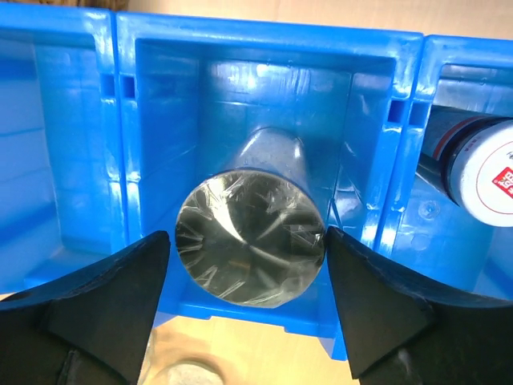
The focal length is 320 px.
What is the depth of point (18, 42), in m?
0.26
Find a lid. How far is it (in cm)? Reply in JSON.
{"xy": [482, 172], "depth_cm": 17.6}
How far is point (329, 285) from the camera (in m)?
0.28
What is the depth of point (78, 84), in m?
0.28
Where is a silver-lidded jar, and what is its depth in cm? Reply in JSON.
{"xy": [250, 224], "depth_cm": 13.9}
